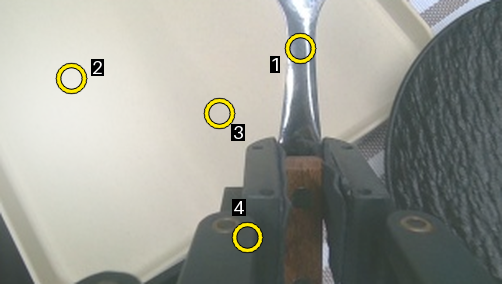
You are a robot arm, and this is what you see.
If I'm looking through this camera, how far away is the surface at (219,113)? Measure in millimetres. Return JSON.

{"result_mm": 224}

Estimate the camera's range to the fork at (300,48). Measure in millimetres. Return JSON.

{"result_mm": 95}

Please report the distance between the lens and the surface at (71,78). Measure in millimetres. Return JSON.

{"result_mm": 240}

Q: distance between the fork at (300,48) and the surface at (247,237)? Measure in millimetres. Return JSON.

{"result_mm": 53}

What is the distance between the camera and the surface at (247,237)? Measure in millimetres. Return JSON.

{"result_mm": 67}

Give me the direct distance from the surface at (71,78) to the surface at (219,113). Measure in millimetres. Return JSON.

{"result_mm": 102}

